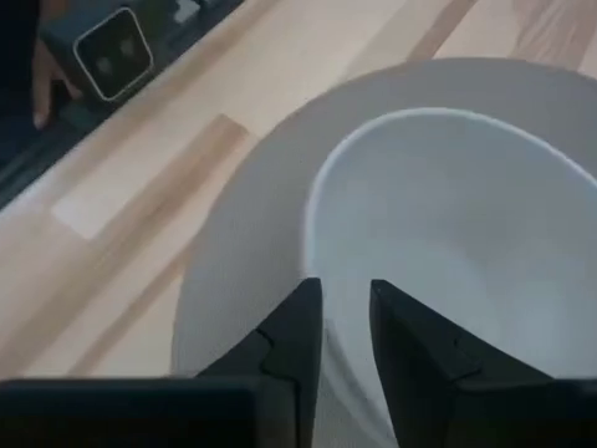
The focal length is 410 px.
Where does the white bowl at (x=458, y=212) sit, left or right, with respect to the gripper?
Looks like right.
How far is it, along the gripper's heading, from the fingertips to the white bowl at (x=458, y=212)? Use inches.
The white bowl at (x=458, y=212) is 3.2in ahead.
